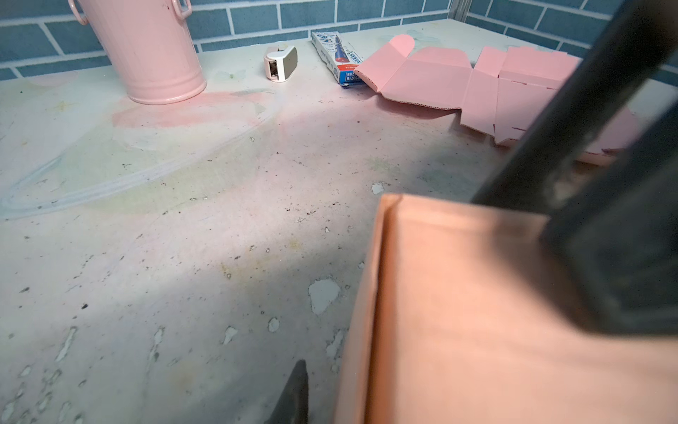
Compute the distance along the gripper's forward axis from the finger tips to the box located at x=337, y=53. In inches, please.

I'd say 14.9 in.

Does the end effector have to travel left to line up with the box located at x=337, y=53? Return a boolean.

False

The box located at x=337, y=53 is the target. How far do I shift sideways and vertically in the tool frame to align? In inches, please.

Go 0.7 in right and 6.0 in up.

